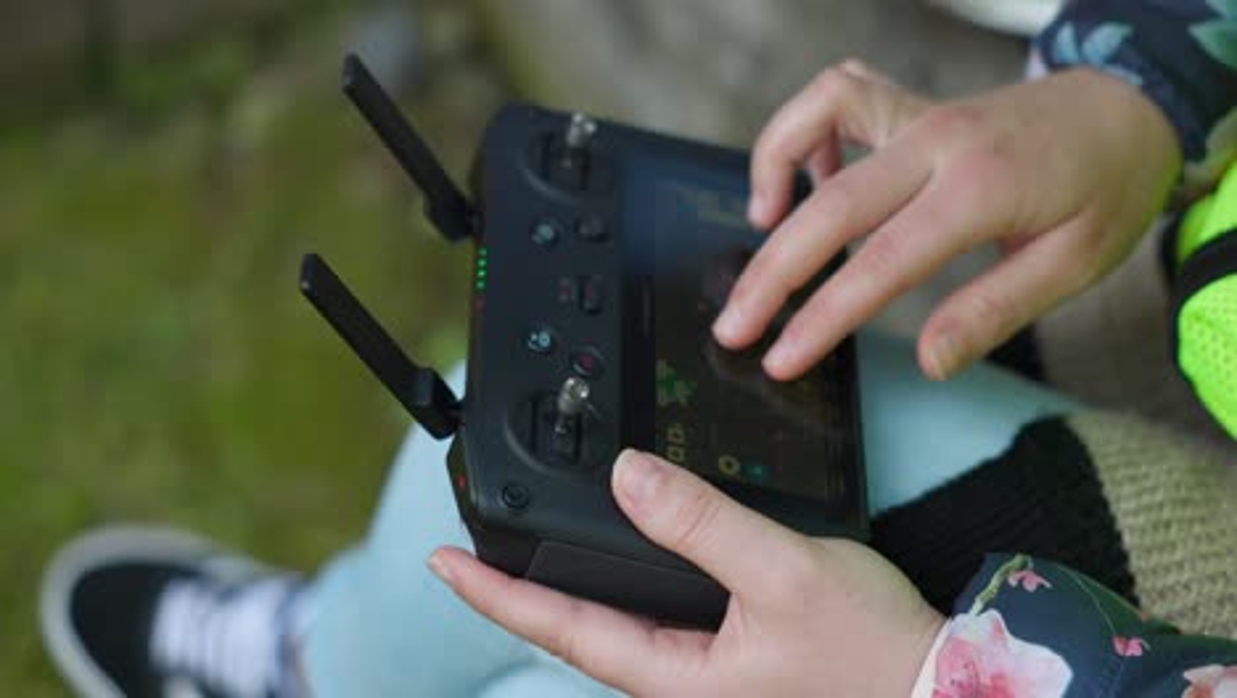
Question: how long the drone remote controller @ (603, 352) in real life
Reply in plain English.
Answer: 0.205 m, roughly.

